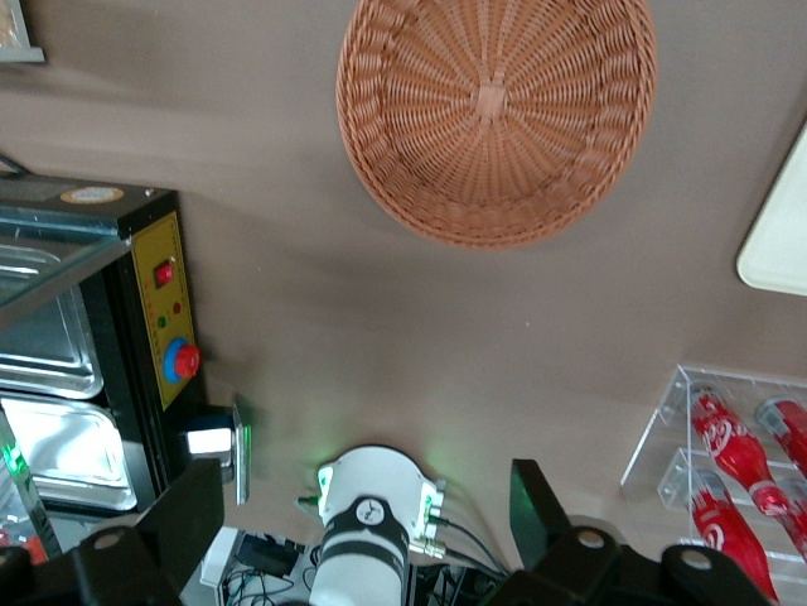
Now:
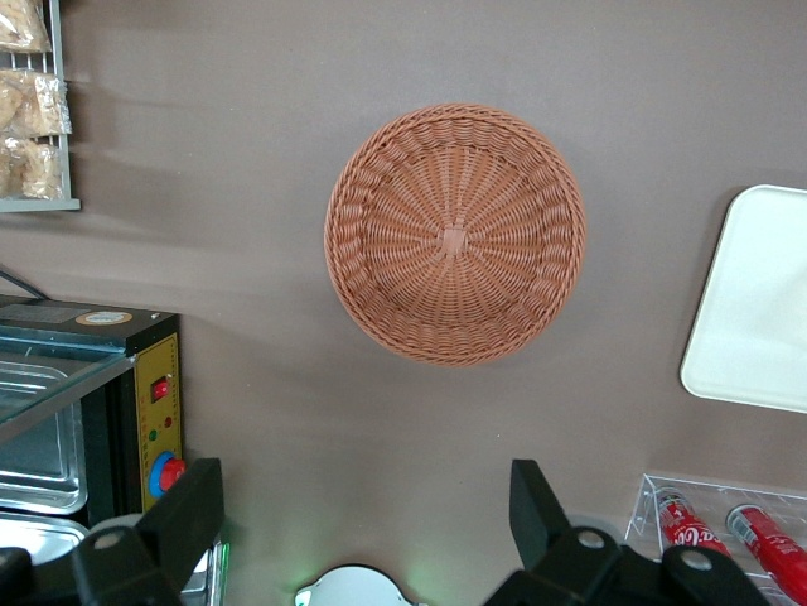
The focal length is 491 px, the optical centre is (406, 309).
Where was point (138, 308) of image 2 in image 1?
[129, 184]
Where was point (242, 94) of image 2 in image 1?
out of view
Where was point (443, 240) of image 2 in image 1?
[477, 100]
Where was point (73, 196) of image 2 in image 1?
[33, 43]
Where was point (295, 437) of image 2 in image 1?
[311, 323]
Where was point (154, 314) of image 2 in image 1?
[148, 191]
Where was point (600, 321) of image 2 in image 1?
[654, 200]
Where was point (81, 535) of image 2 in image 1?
[104, 417]
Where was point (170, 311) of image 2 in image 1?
[166, 187]
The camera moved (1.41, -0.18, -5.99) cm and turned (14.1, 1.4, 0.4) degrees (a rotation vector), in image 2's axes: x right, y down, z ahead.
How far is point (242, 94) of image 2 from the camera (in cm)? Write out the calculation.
Same point in image 1: out of view, so can't triangulate
Estimated depth ≈ 57.8 cm
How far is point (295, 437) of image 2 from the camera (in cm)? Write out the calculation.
Same point in image 1: (311, 323)
Lens distortion: small
Corrected for the turn = (311, 323) rotated by (-14.1, -1.4, -0.4) degrees = (295, 448)
Parallax in y = 448 − 437 = 11 px
Pixels from centre = 448 − 309 = 139 px
Depth = (focal length × move down − pixels from centre × move ahead) / parallax = (491 × (-0.18) − 139 × (-5.99)) / 11 = (-88.38 − (-832.61)) / 11 = 744.23 / 11 = 67.7 cm
